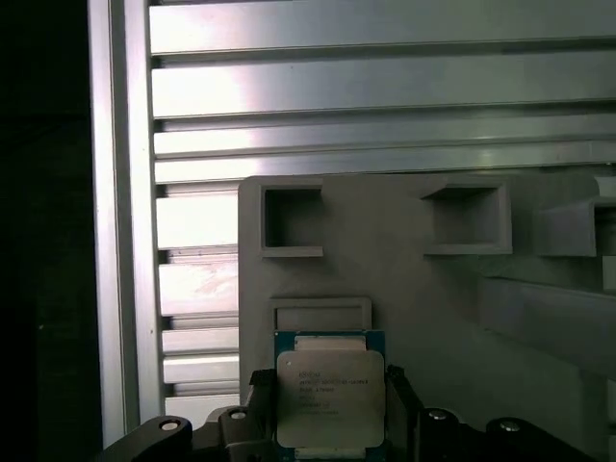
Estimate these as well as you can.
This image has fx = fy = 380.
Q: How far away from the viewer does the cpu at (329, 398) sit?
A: 0.149 m
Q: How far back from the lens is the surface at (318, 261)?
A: 0.224 m
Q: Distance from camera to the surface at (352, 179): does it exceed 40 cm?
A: No
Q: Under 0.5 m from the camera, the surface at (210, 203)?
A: Yes
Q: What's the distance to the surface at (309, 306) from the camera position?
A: 0.212 m
